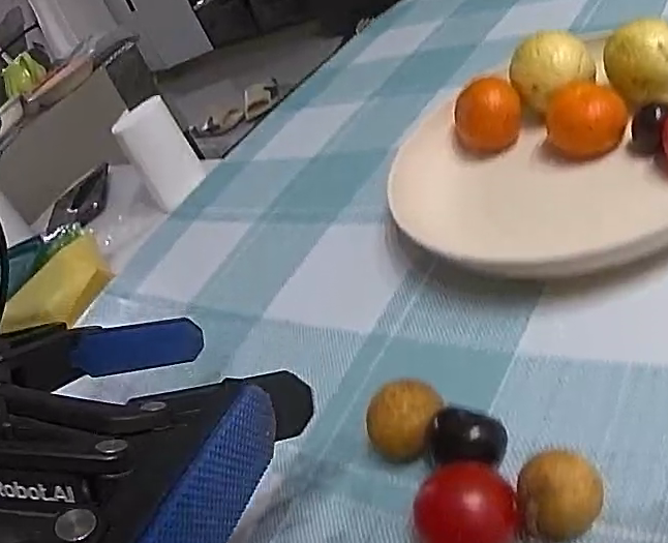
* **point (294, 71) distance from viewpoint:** 240 centimeters
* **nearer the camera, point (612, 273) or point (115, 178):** point (612, 273)
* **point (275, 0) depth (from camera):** 272 centimeters
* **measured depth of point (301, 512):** 23 centimeters
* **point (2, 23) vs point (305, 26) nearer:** point (305, 26)
